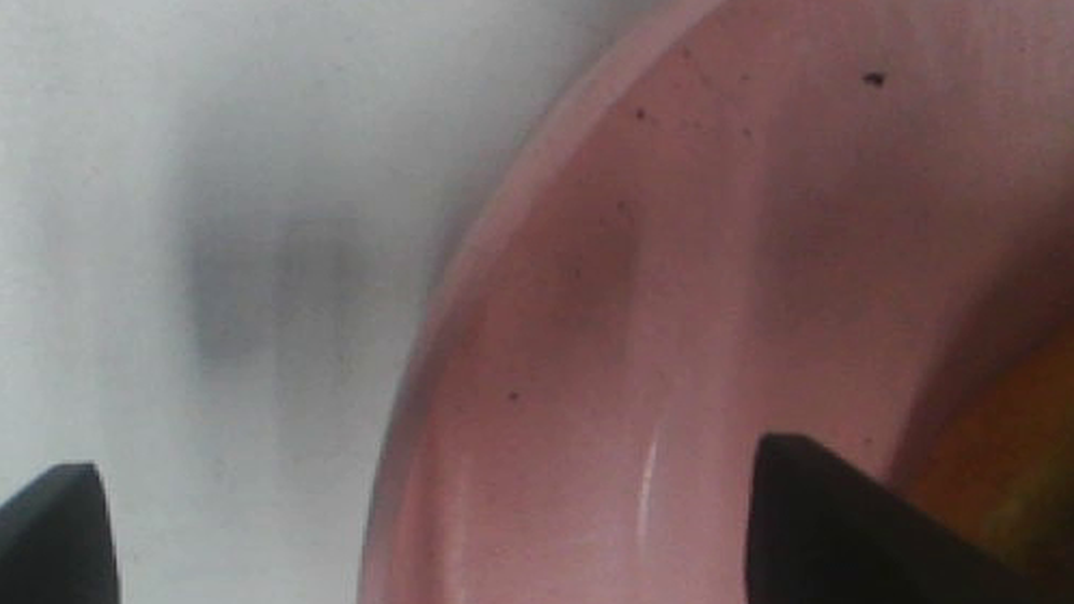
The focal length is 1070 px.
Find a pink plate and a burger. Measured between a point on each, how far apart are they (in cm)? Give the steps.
Pink plate: pixel (626, 479), depth ≈ 16.0 cm
Burger: pixel (1040, 428), depth ≈ 14.5 cm
Offset across the image ≈ 5.3 cm
Depth offset = 16.0 − 14.5 = 1.5 cm
Straight-line distance = √(offset across the image² + depth offset²) = √(5.3² + 1.5²) = 5.5 cm
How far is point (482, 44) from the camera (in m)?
0.137
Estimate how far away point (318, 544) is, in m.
0.154
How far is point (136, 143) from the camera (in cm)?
13.7
